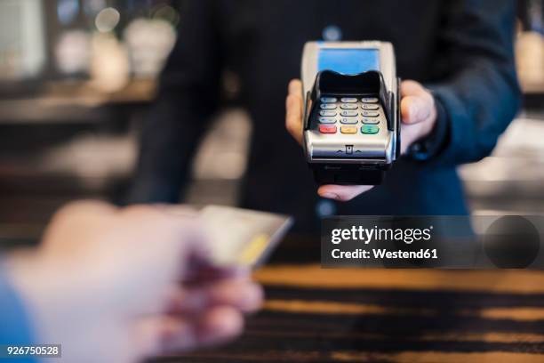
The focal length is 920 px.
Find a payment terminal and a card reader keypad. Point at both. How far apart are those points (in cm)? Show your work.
Payment terminal: at (350, 110), depth ≈ 83.0 cm
Card reader keypad: at (350, 115), depth ≈ 82.5 cm
Difference across the image ≈ 0.4 cm
Depth difference = 83.0 - 82.5 = 0.5 cm
Distance = √(difference across the image² + depth difference²) = √(0.4² + 0.5²) = 0.6 cm
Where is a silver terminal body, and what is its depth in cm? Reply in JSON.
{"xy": [346, 106], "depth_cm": 83.3}
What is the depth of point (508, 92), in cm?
108.9
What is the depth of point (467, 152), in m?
0.987
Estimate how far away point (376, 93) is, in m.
0.840
